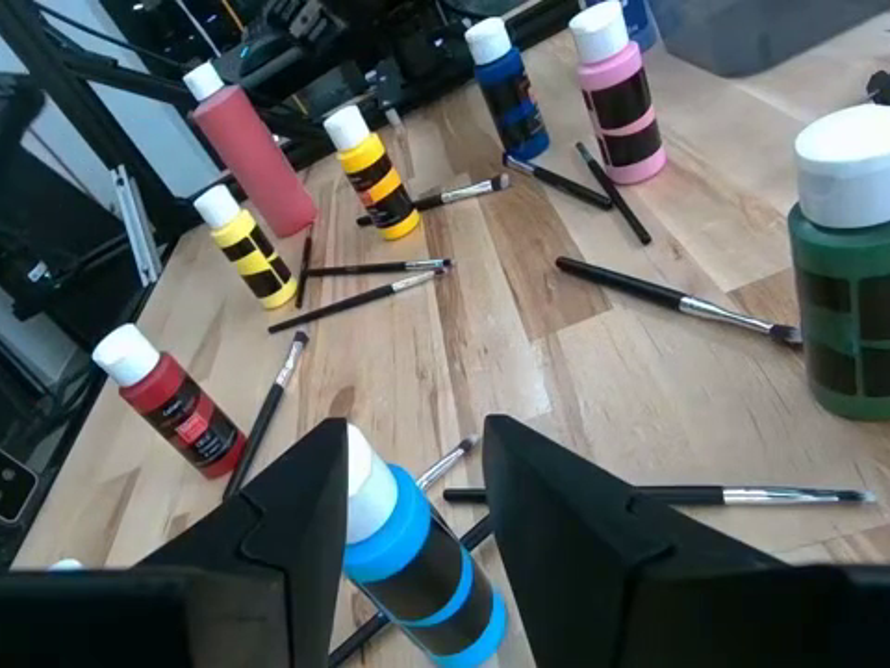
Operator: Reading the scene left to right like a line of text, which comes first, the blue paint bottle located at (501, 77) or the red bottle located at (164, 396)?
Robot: the red bottle
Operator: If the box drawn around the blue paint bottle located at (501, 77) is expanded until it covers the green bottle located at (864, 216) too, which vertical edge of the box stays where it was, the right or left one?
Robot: left
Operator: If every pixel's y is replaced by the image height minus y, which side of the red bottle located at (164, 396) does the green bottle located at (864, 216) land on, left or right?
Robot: right
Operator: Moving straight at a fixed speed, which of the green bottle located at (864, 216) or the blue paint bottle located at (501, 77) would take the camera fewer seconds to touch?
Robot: the green bottle
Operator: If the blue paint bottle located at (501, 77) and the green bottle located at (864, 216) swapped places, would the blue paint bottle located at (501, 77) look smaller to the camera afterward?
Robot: no
